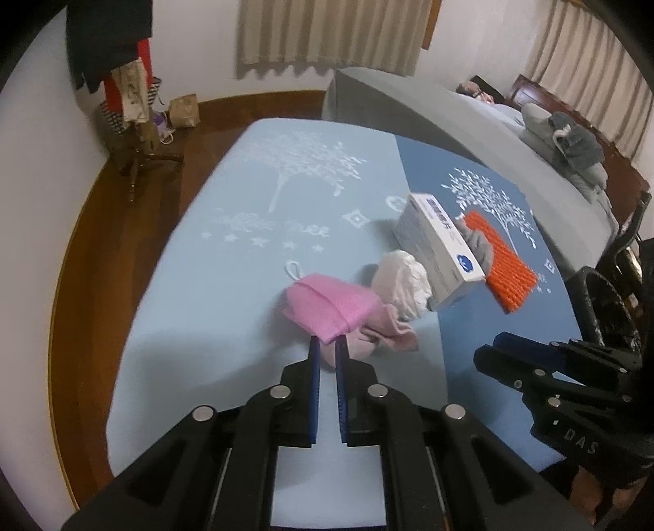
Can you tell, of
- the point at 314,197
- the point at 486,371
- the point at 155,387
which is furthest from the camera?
the point at 314,197

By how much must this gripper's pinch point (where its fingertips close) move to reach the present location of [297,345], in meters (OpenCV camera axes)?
(-0.023, 0.018, 0.058)

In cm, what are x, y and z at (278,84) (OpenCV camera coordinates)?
(-39.7, -156.8, 154.7)

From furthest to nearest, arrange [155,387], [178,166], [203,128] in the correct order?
[203,128], [178,166], [155,387]

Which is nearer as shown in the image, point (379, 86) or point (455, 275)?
point (455, 275)

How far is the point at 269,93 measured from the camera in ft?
5.170

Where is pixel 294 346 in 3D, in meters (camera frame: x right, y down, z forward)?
(-0.026, 0.053, 0.188)

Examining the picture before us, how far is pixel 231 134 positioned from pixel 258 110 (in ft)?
1.537

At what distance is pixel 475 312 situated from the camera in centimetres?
22.9

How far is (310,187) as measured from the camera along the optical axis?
11.76 inches

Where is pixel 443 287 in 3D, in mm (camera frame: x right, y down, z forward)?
(101, 8, 202)

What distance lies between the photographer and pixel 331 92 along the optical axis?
4.393 ft

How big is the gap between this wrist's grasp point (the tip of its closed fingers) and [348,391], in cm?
5.2

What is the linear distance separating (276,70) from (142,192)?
1.388 metres

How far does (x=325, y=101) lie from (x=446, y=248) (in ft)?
5.546

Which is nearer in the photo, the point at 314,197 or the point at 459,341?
the point at 459,341

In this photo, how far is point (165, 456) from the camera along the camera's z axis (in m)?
0.046

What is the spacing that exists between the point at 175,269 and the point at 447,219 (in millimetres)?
266

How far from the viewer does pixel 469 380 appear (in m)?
0.187

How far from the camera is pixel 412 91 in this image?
3.255 ft

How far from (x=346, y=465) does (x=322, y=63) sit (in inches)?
91.50

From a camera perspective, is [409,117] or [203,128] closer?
[409,117]

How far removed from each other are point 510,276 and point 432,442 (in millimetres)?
258

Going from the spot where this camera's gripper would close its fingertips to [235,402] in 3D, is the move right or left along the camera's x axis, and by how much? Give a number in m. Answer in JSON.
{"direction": "left", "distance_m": 0.067}

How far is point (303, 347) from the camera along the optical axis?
0.189 m

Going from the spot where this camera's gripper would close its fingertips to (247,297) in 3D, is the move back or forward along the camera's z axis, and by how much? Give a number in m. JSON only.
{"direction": "forward", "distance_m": 0.075}

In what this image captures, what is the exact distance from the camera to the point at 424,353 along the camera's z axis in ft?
0.653
